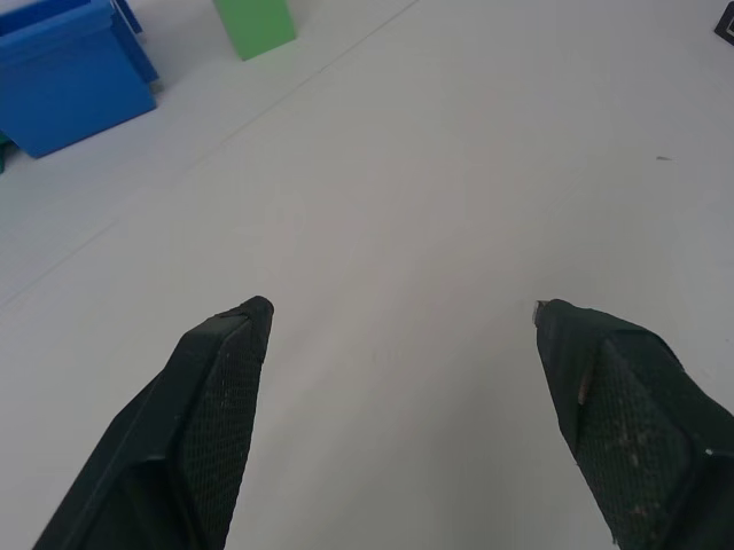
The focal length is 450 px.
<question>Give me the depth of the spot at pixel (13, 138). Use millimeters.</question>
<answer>336 mm</answer>
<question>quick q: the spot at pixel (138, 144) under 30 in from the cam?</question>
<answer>yes</answer>
